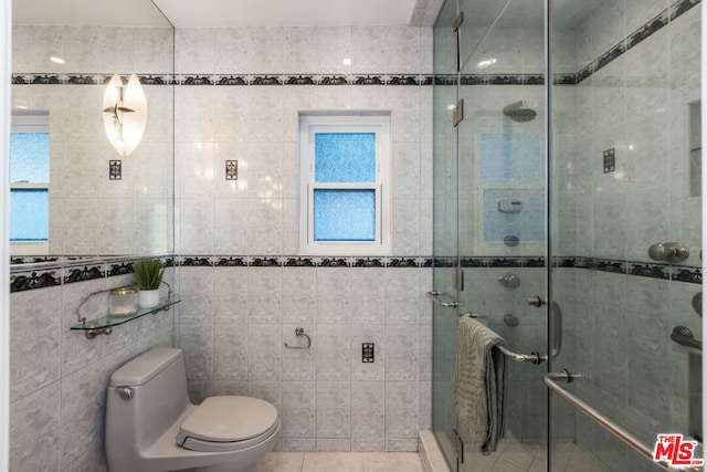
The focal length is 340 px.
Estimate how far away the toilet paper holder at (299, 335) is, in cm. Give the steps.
Opposite edges: (283, 343), (311, 343)
Physical size ≈ 16.3 cm
Apparent size = 311 - 283 = 28 px
Distance from the camera = focal length * physical size / apparent size = 340 * 16.3 / 28 = 197.9 cm
